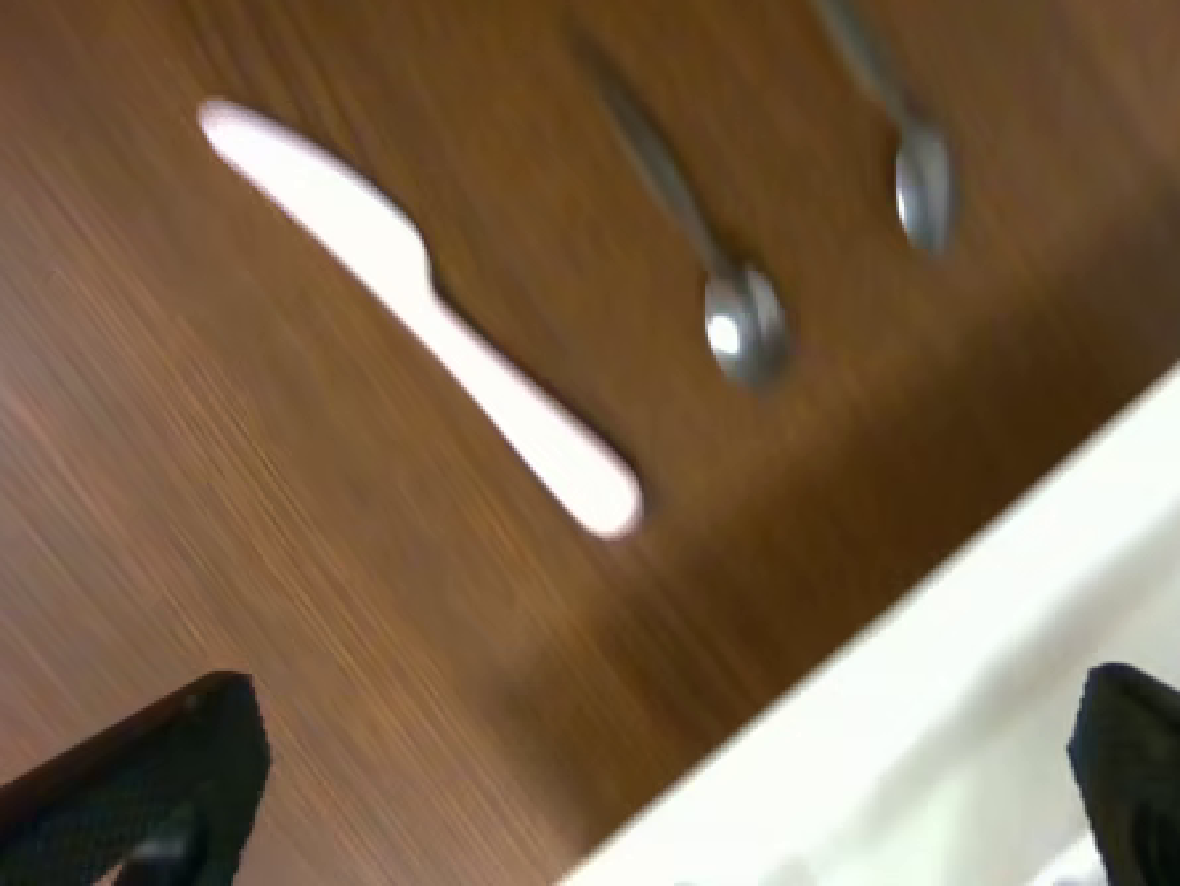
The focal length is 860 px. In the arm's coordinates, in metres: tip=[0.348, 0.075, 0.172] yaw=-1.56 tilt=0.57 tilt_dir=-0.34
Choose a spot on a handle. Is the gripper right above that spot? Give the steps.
Handle: pixel (576, 462)
Going straight down, the gripper lands at: (547, 560)
Offset right in the image ≈ 0.008 m
Offset up in the image ≈ 0.031 m
Image right, in the arm's axes = (cos(yaw), sin(yaw)) = (cos(-1.56), sin(-1.56)) = (0.011, -1.000)
Image up, in the arm's axes = (-sin(yaw), cos(yaw)) = (1.000, 0.011)
Move = offset right · image right + offset up · image up = 0.008 · (0.011, -1.000) + 0.031 · (1.000, 0.011) = (0.031, -0.008) m
New position = tip + move = (0.348, 0.075) + (0.031, -0.008) = (0.379, 0.067) m
Distance to move = √(0.031² + (-0.008)²) = 0.032 m
Lined up (within 0.02 m)? 0.032 ≥ 0.02, so no
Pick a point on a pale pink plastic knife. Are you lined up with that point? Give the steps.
Pale pink plastic knife: pixel (346, 213)
Going straight down, the gripper lands at: (547, 560)
Offset right in the image ≈ -0.065 m
Offset up in the image ≈ 0.107 m
Image right, in the arm's axes = (cos(yaw), sin(yaw)) = (cos(-1.56), sin(-1.56)) = (0.011, -1.000)
Image up, in the arm's axes = (-sin(yaw), cos(yaw)) = (1.000, 0.011)
Move = offset right · image right + offset up · image up = -0.065 · (0.011, -1.000) + 0.107 · (1.000, 0.011) = (0.106, 0.066) m
New position = tip + move = (0.348, 0.075) + (0.106, 0.066) = (0.454, 0.141) m
Distance to move = √(0.106² + 0.066²) = 0.125 m
Lined up (within 0.02 m)? 0.125 ≥ 0.02, so no
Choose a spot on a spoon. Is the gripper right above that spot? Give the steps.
Spoon: pixel (924, 152)
Going straight down, the gripper lands at: (547, 560)
Offset right in the image ≈ 0.128 m
Offset up in the image ≈ 0.141 m
Image right, in the arm's axes = (cos(yaw), sin(yaw)) = (cos(-1.56), sin(-1.56)) = (0.011, -1.000)
Image up, in the arm's axes = (-sin(yaw), cos(yaw)) = (1.000, 0.011)
Move = offset right · image right + offset up · image up = 0.128 · (0.011, -1.000) + 0.141 · (1.000, 0.011) = (0.142, -0.126) m
New position = tip + move = (0.348, 0.075) + (0.142, -0.126) = (0.490, -0.051) m
Distance to move = √(0.142² + (-0.126)²) = 0.190 m
Lined up (within 0.02 m)? 0.190 ≥ 0.02, so no
